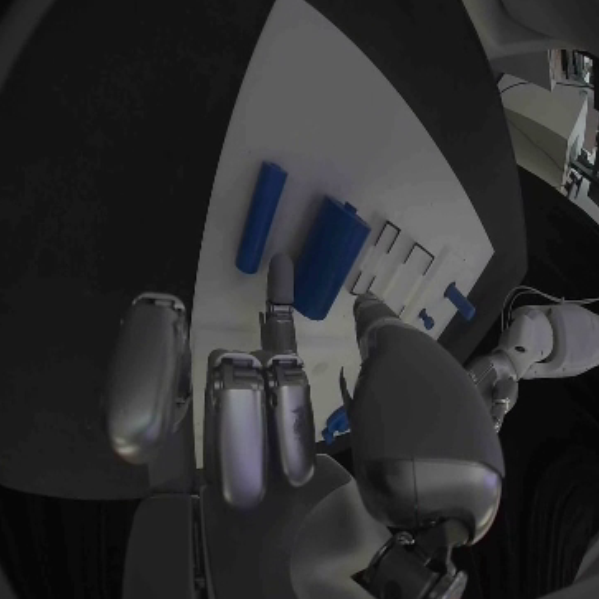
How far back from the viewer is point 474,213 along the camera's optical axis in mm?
201

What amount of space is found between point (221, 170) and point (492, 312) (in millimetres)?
634

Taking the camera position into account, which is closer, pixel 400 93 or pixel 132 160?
pixel 132 160

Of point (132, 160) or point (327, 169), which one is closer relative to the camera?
point (132, 160)

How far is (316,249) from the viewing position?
0.129 meters

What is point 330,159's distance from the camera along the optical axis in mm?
120

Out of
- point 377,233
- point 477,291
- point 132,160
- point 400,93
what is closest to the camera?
point 132,160

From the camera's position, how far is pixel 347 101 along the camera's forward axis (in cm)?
10.3

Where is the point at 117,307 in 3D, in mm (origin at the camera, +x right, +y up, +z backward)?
(-123, -1, -123)

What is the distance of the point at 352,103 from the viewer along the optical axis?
0.343ft

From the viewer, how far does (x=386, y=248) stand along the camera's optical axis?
0.165 metres

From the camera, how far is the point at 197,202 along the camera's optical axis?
0.372 ft

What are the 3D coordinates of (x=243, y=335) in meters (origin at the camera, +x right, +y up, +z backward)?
(-0.042, -0.021, -0.164)

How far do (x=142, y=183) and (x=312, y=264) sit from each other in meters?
0.100

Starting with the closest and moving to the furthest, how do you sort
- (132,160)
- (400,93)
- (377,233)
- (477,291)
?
(132,160) → (400,93) → (377,233) → (477,291)

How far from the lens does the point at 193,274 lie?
136 millimetres

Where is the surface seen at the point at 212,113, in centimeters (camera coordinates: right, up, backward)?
(-4.1, 7.0, -8.8)

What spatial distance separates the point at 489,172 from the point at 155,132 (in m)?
0.293

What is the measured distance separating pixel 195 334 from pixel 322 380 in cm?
13.9

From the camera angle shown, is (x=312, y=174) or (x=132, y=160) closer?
(x=132, y=160)

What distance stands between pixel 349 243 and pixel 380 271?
0.062m

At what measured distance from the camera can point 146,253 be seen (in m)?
0.116
